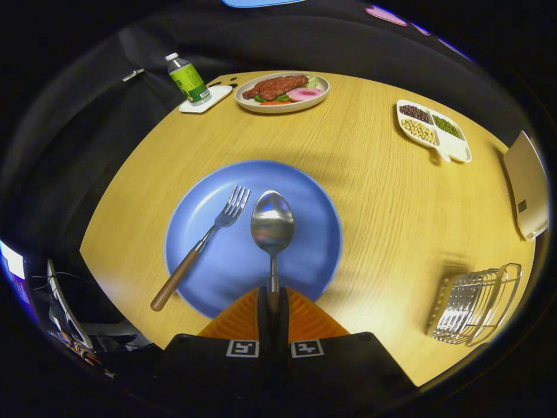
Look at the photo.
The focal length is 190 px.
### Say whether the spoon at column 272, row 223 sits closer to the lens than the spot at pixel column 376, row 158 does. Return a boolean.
true

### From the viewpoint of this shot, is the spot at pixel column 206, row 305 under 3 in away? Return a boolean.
false

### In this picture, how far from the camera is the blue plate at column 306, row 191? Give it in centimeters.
21.5 cm

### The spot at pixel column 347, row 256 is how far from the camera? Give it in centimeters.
18.8 cm

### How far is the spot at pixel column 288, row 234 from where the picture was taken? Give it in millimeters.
167 mm

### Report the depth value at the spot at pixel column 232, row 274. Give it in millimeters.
196 mm

